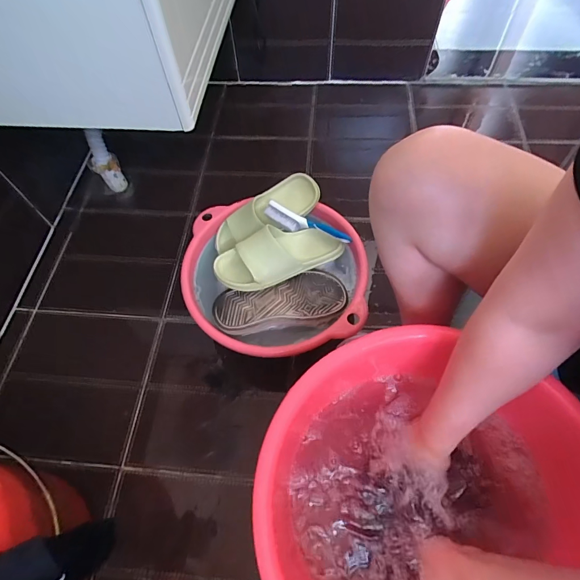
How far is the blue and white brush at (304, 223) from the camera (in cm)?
71.0
